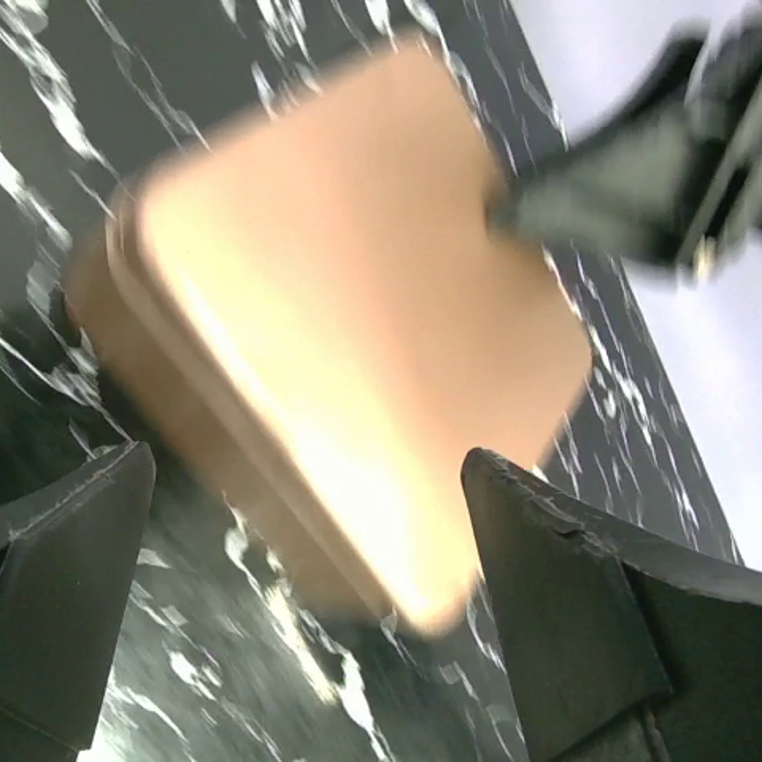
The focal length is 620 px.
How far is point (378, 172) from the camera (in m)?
0.23
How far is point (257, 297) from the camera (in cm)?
19.3
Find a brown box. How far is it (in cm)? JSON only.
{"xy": [346, 351], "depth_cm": 21.1}
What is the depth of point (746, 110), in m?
0.23
